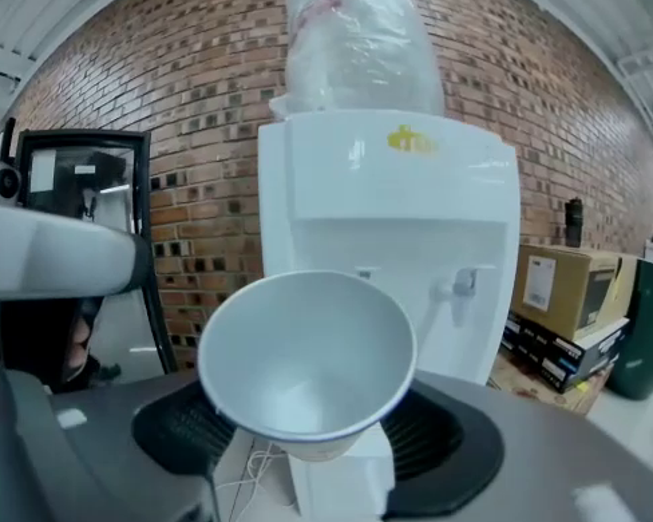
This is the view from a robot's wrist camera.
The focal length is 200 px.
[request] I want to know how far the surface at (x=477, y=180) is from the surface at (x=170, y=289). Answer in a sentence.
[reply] As the crow flies, the surface at (x=477, y=180) to the surface at (x=170, y=289) is 33.5in.
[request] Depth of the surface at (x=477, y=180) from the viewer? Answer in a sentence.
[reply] The distance from the camera to the surface at (x=477, y=180) is 7.0in.
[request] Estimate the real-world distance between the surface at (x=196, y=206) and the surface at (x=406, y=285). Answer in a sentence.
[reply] distance from the surface at (x=196, y=206) to the surface at (x=406, y=285) is roughly 25.5in
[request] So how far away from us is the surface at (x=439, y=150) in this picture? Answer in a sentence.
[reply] In this image, the depth of the surface at (x=439, y=150) is roughly 6.8in.
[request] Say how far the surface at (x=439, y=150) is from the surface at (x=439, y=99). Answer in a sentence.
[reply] The distance from the surface at (x=439, y=150) to the surface at (x=439, y=99) is 5.9in.
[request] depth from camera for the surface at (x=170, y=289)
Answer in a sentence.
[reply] The surface at (x=170, y=289) is at a depth of 23.8in.
